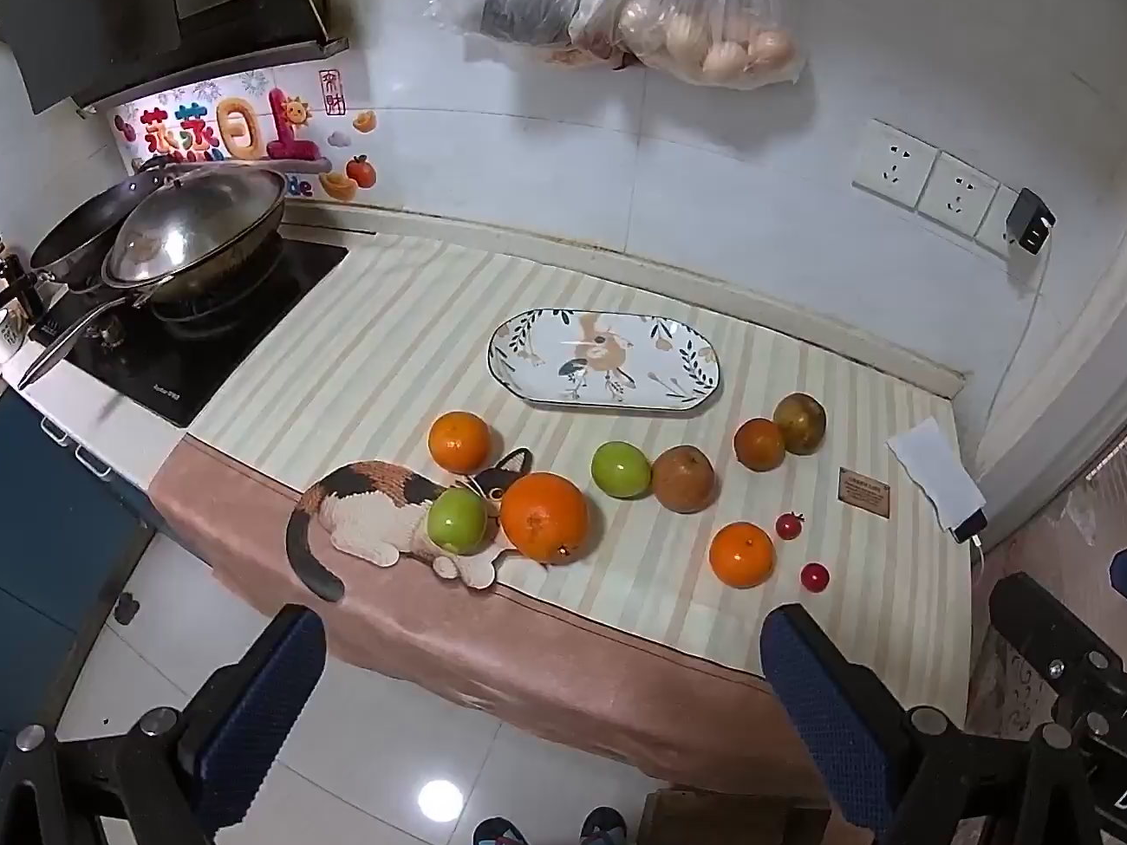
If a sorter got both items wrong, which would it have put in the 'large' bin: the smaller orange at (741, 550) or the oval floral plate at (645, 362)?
The smaller orange

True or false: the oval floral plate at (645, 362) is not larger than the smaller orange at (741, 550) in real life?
False

